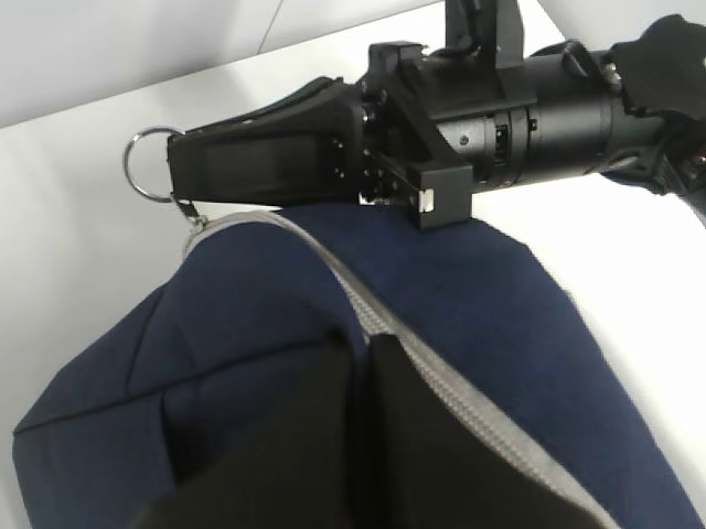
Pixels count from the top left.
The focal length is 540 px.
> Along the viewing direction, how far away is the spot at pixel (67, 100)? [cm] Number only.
34.3
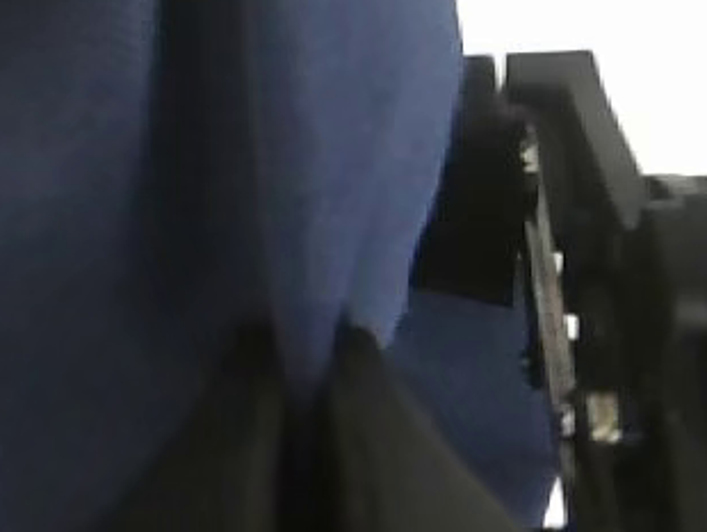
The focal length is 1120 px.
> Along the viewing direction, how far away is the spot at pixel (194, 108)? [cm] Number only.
12.8
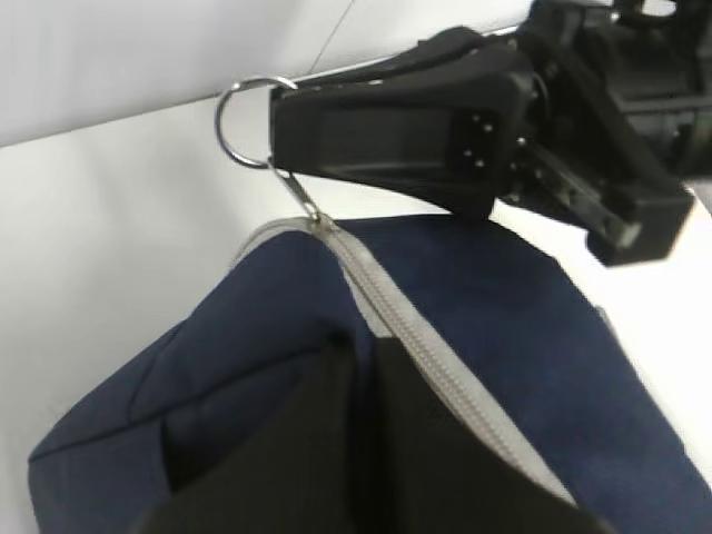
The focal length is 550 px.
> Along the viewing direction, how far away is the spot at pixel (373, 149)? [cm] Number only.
16.3
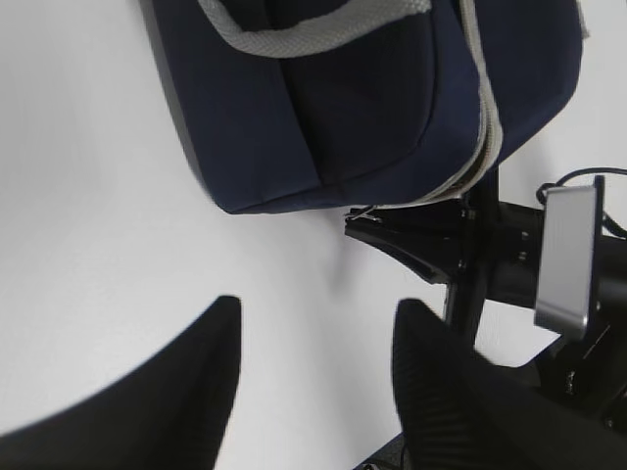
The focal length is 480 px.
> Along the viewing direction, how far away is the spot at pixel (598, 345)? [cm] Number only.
115.4
